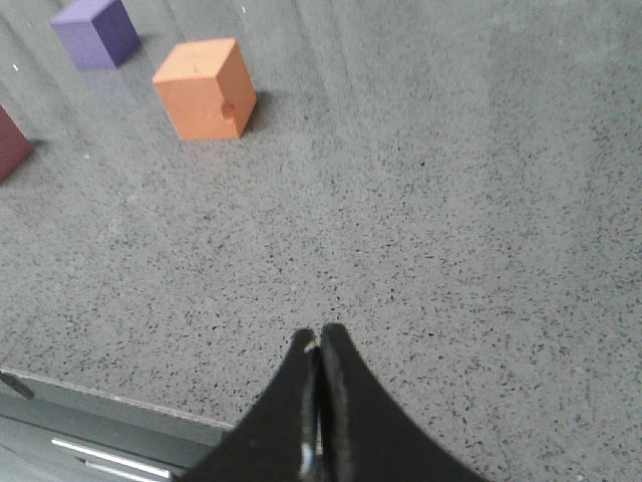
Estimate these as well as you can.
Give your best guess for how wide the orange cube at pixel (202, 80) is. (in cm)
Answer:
about 8.1 centimeters
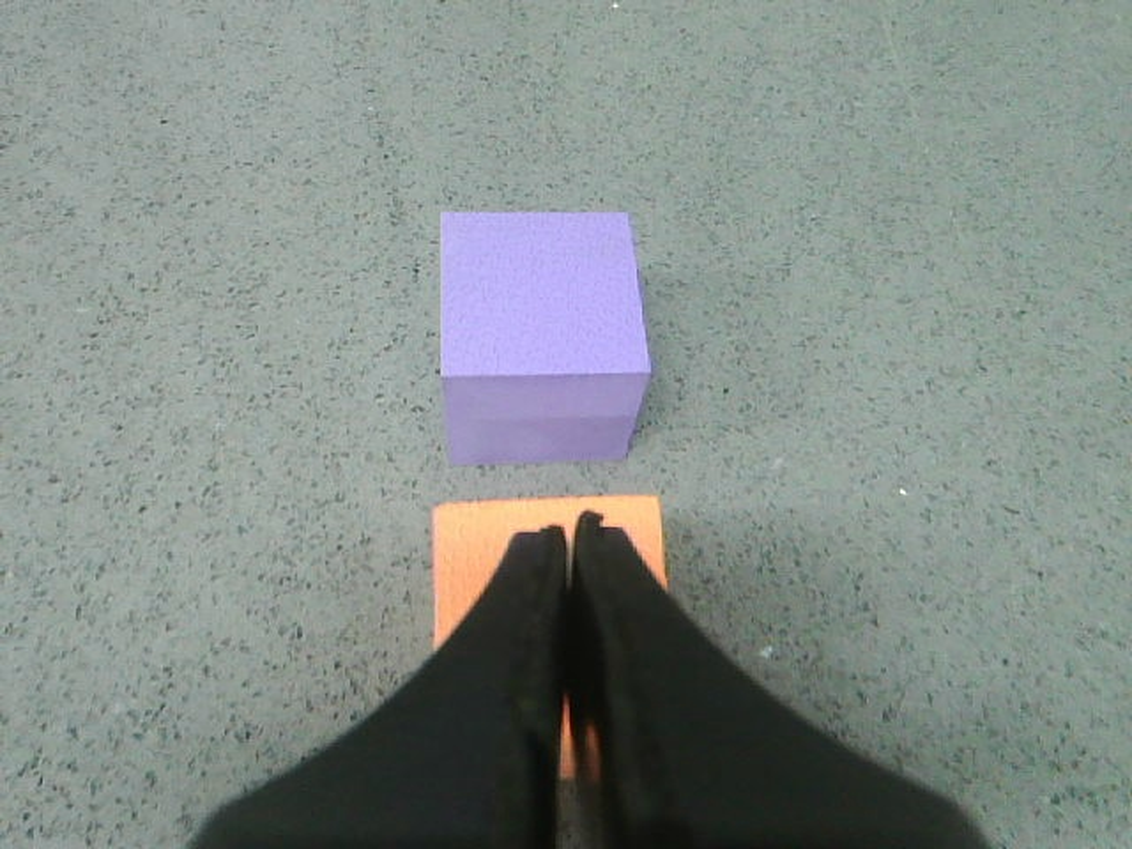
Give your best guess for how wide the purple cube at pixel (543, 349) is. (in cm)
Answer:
about 5.9 centimeters
